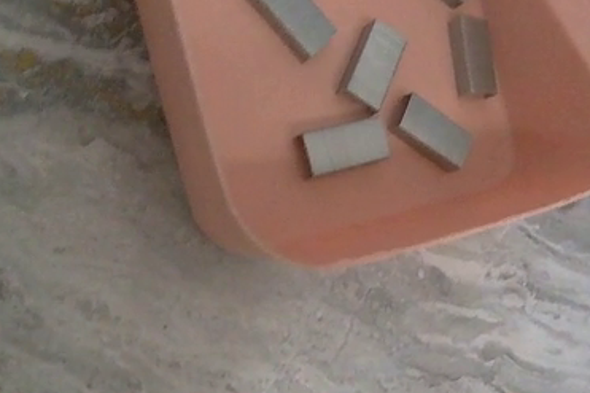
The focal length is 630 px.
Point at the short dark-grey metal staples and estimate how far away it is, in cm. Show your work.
Location: (371, 64)
Endpoints: (359, 57), (393, 74)
Apparent size = sqrt((393 - 359)^2 + (74 - 57)^2) = 38 px
Real size: about 1.2 cm
Depth = focal length * real size / apparent size = 630 * 1.2 / 38 = 19.9 cm
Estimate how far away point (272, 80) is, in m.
0.173
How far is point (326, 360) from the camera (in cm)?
17.8
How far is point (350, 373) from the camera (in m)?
0.181
